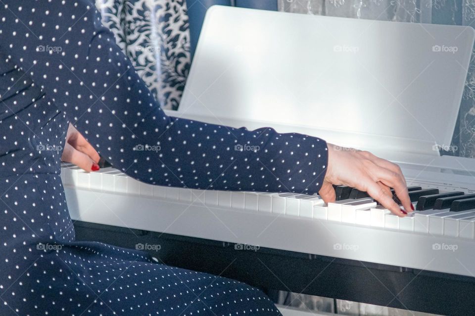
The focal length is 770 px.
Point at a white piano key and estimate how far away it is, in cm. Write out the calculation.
Location: (338, 206)
Opposite edges: (328, 214), (369, 197)
Apparent size = √((369 − 328)² + (214 − 197)²) = 44 px
True size ≈ 6.9 cm
Distance = focal length × true size / apparent size = 770 × 6.9 / 44 = 120.8 cm
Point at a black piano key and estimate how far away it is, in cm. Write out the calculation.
Location: (432, 199)
Opposite edges: (415, 206), (463, 192)
Apparent size = √((463 − 415)² + (206 − 192)²) = 50 px
True size ≈ 7.7 cm
Distance = focal length × true size / apparent size = 770 × 7.7 / 50 = 118.6 cm
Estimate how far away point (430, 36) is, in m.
1.553
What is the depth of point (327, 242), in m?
1.209
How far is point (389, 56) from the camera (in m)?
1.562
